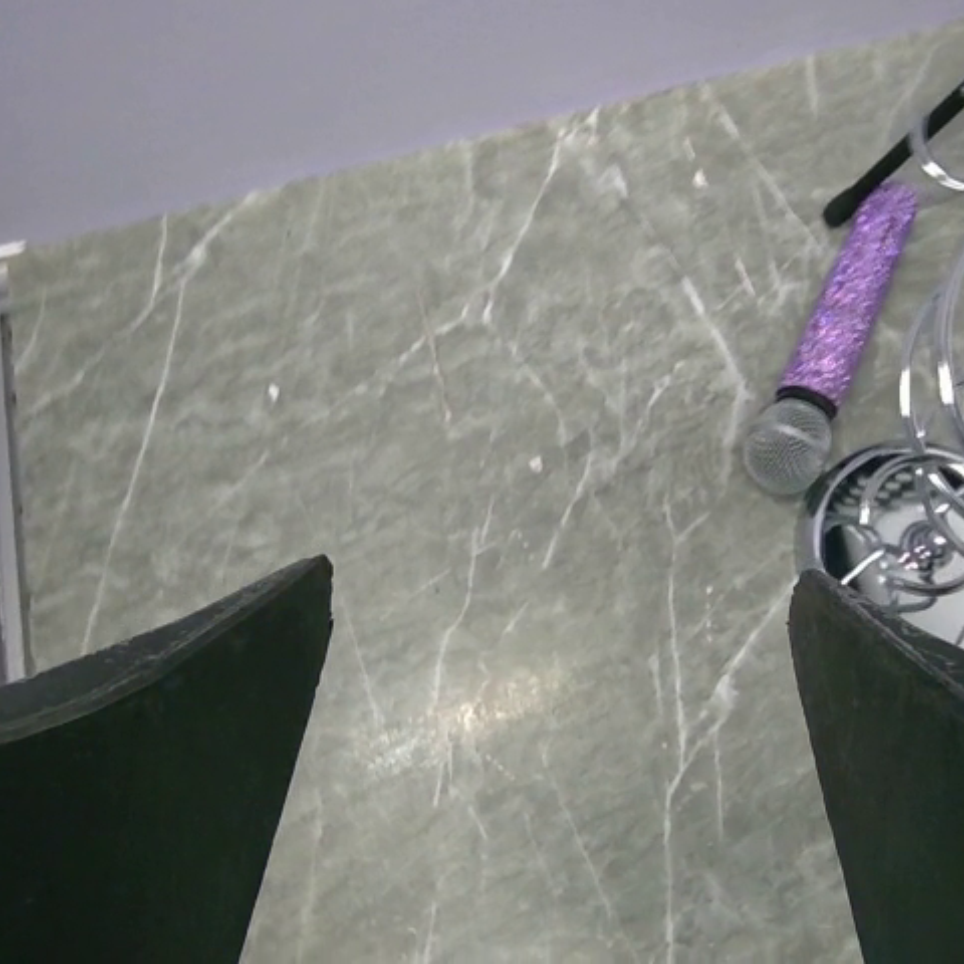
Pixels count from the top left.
Query: how far in front of the tool tip is the purple microphone seen at (844, 302), along the approach
(A) 27 inches
(B) 13 inches
(C) 56 inches
Result: B
Query: Where is the purple microphone seen at (844, 302) left-right relative to the gripper fingers, and how far?
(A) 7 inches to the right
(B) 7 inches to the left
Result: A
